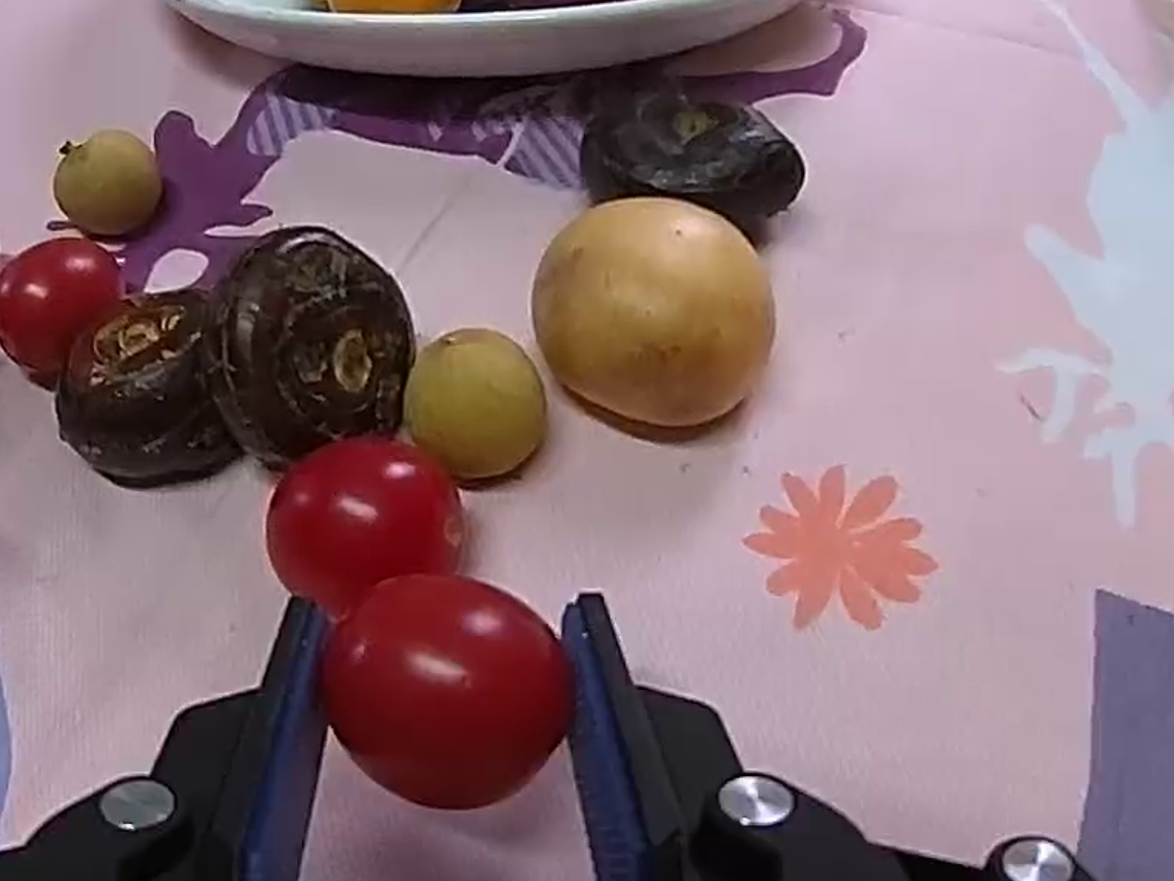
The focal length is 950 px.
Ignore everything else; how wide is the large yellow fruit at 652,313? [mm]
about 44 mm
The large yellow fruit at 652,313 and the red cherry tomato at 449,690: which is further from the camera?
the large yellow fruit
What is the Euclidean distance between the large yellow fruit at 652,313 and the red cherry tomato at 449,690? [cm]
about 8.1 cm
